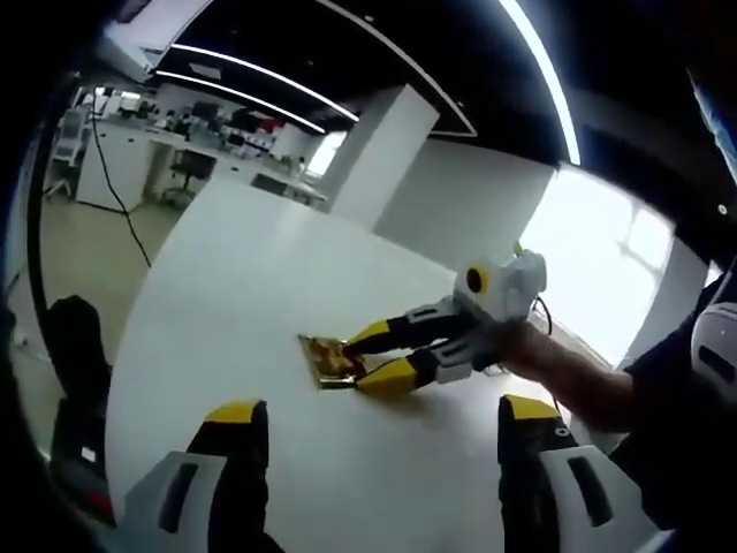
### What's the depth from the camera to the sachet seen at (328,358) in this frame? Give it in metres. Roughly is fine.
about 0.2 m

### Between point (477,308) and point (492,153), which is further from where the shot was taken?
point (492,153)

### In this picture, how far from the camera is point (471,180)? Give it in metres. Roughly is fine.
about 3.0 m

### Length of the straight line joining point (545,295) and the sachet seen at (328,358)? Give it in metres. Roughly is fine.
about 2.7 m

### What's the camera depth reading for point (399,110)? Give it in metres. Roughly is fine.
about 2.5 m

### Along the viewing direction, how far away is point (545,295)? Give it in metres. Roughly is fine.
about 2.2 m

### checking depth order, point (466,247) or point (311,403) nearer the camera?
point (311,403)

